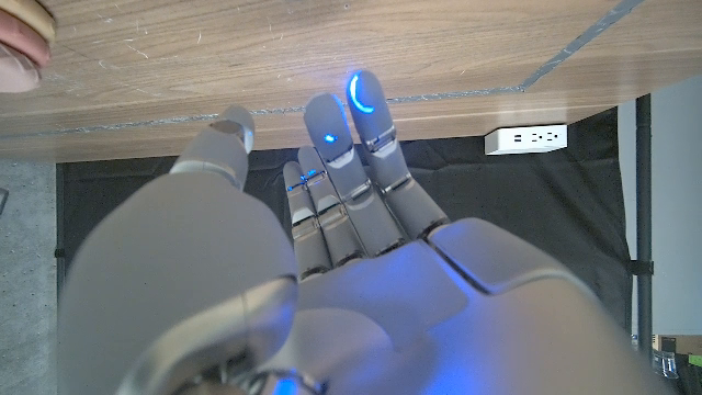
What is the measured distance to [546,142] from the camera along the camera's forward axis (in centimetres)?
52.6

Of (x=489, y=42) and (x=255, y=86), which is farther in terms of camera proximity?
(x=255, y=86)

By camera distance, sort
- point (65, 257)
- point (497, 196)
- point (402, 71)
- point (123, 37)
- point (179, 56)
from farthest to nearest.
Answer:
point (65, 257) → point (497, 196) → point (402, 71) → point (179, 56) → point (123, 37)

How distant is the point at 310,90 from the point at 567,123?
0.539 m

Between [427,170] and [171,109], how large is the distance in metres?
0.529

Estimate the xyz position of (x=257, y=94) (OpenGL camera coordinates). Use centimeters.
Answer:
(-12.1, 13.6, -33.5)

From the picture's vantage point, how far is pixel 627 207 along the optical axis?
501mm

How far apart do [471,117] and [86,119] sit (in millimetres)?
659

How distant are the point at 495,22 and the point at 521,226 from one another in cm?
49.5

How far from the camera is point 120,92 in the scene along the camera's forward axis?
12.44 inches

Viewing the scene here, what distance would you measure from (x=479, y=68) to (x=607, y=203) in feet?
1.609

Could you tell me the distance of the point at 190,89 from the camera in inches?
12.32

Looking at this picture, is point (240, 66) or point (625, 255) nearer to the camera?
point (240, 66)

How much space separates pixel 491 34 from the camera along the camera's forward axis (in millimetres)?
227

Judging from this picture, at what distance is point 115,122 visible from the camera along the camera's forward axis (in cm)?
41.9

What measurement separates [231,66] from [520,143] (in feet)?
1.867

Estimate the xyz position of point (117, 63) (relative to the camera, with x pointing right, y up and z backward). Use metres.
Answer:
(-0.234, 0.133, -0.252)

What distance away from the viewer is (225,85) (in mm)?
304

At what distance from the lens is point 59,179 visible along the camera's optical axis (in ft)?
2.594

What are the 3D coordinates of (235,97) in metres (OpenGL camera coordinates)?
(-0.153, 0.135, -0.340)

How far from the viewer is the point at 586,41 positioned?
9.51 inches

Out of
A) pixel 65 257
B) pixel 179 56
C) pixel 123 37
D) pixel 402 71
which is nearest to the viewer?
pixel 123 37

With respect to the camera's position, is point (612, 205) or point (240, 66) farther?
point (612, 205)
